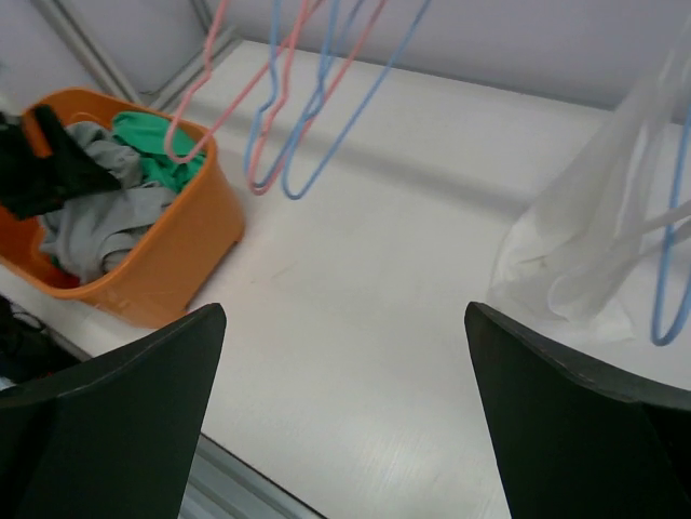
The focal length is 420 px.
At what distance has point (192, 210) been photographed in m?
0.521

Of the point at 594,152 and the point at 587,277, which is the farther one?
the point at 594,152

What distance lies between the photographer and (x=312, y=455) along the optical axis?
0.485m

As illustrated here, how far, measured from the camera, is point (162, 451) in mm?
103

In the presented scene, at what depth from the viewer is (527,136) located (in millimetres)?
670

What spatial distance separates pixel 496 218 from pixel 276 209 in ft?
1.107

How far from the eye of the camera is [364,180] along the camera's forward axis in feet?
2.233

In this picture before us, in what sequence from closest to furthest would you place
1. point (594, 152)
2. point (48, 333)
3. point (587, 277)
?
point (587, 277)
point (594, 152)
point (48, 333)

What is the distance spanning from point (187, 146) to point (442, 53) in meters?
0.486

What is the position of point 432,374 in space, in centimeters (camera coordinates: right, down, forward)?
(10.4, 13.2, 50.9)

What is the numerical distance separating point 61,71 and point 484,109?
0.764 m

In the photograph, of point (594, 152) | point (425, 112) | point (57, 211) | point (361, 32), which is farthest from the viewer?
point (361, 32)

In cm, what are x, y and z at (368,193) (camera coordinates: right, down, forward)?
(3.5, -11.4, 66.6)

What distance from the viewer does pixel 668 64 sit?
1.170 feet

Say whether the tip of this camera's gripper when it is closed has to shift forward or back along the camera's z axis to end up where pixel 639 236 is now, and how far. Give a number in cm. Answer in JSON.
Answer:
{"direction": "forward", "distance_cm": 11.4}

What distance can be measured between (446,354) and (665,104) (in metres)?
0.330

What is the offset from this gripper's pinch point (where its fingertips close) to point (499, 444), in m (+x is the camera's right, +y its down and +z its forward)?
(0.045, 0.034, -0.029)

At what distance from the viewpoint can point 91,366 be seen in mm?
91

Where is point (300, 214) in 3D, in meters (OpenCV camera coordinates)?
(-0.073, -0.080, 0.668)

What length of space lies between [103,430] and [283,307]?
1.686 ft

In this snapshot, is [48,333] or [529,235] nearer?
[529,235]

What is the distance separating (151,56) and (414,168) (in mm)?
650

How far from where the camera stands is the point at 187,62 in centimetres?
97.3

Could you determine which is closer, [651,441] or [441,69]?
[651,441]

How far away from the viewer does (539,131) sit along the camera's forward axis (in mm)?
671

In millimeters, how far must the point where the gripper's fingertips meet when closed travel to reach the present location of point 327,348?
410

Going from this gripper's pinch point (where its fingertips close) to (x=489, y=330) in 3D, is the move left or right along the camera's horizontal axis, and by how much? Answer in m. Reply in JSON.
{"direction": "right", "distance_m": 0.045}
